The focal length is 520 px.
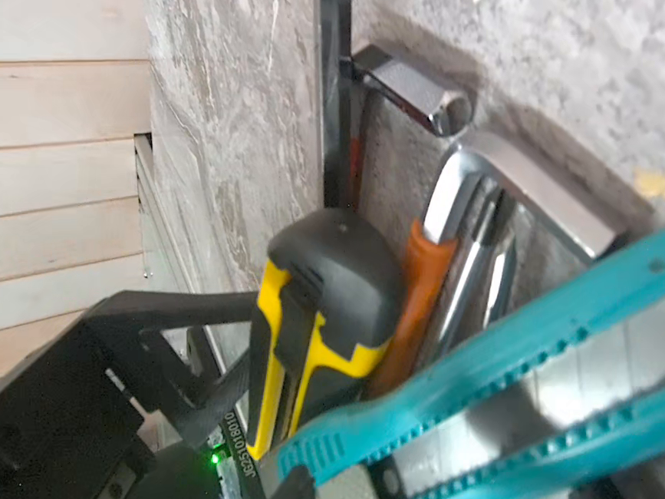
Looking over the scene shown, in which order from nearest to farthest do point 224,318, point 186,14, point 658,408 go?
point 658,408, point 224,318, point 186,14

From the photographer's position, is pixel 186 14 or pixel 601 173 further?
pixel 186 14

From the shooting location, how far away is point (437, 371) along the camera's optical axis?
0.343ft

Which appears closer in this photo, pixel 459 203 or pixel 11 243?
pixel 459 203

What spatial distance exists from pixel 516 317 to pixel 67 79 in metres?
0.504

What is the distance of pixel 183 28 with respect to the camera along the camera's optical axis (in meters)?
0.309

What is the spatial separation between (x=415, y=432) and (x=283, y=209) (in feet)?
0.418

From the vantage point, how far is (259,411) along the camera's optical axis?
0.599ft

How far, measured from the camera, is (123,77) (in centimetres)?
51.1

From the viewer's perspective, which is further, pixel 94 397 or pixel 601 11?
pixel 94 397

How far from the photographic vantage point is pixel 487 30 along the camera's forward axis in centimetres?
9.7

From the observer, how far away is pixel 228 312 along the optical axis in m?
0.204

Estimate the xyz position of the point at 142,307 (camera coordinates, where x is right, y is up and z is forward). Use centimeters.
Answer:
(-6.8, -1.9, 21.4)

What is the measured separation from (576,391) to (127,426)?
0.617 feet

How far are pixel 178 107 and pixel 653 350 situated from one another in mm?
336

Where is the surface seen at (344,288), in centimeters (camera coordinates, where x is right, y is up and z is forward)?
(0.3, -0.8, 11.9)

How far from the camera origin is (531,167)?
0.086m

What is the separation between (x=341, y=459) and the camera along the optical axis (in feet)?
0.427

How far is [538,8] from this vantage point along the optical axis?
8.5cm

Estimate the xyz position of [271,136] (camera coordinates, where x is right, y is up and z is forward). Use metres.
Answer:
(-0.023, 0.044, 0.216)

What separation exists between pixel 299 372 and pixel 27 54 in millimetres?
437

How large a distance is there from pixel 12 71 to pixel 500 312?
493 millimetres

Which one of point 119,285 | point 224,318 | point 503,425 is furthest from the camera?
point 119,285
